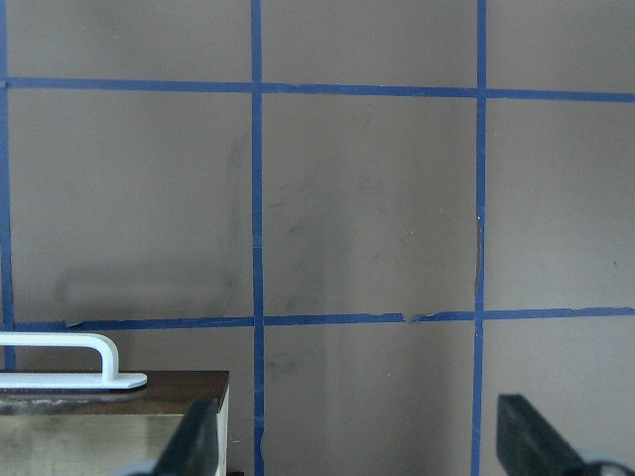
### Where along the depth axis is the point at x=404, y=135, counting from the camera? (Unit: centimeters)
Estimated at 48.4 centimeters.

### I'm trying to figure out if the point at x=7, y=121 or the point at x=594, y=319 is closer to the camera. Which?
Looks like the point at x=7, y=121.

### Depth estimate for the point at x=121, y=162, please. (Unit: centimeters)
The point at x=121, y=162 sits about 45.4 centimeters away.

### How far away does the point at x=117, y=300 sit from the point where this was shot? (Unit: centimeters)
It's roughly 46.1 centimeters from the lens.

### how far away is the point at x=518, y=229 from the point at x=404, y=135
(Unit: centimeters)
Roughly 16.4 centimeters in a straight line.

### The point at x=325, y=124 is how far from the camera? (Unit: centimeters)
Somewhere near 47.4 centimeters.

### The point at x=518, y=229 is less than 20 centimeters from camera, true?
No.

